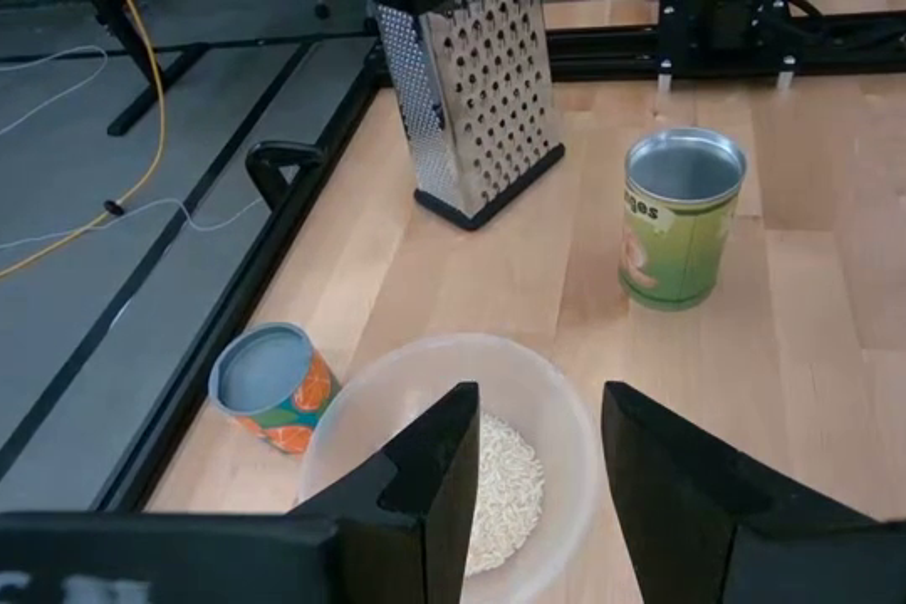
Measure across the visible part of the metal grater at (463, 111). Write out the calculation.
Actual size ≈ 12.6 cm
Edges: (401, 120), (552, 99)
Size in pixels = sqrt((552 - 401)^2 + (120 - 99)^2) = 152 px
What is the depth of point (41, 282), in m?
1.890
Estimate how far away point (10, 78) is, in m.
3.024
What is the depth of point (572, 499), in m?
0.278
